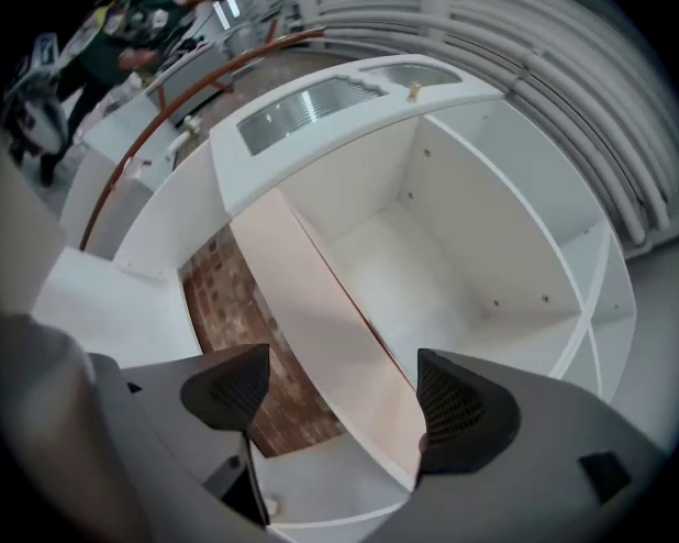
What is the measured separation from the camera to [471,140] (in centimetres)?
28.7

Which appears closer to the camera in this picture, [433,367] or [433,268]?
[433,367]

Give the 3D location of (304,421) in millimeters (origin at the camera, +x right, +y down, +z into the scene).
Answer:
(-104, 449, 393)

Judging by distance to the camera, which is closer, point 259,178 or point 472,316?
point 259,178

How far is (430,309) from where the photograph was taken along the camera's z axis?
0.35m

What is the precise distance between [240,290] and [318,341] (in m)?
0.48

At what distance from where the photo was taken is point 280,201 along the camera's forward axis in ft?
0.58

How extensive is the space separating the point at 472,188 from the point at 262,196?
30.3cm

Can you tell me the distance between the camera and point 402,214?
0.39 m

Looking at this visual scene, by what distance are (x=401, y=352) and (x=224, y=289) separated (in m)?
0.58

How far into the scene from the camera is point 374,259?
38.9 centimetres

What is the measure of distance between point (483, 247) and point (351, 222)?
273 millimetres

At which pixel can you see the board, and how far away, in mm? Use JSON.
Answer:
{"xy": [316, 312], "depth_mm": 144}

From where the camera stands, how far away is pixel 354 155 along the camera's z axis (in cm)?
20.5

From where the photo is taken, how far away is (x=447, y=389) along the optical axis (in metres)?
0.05

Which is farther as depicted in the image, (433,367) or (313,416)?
(313,416)

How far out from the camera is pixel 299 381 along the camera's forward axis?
1.389 ft

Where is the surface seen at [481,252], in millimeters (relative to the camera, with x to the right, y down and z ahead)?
(263, -35, 251)
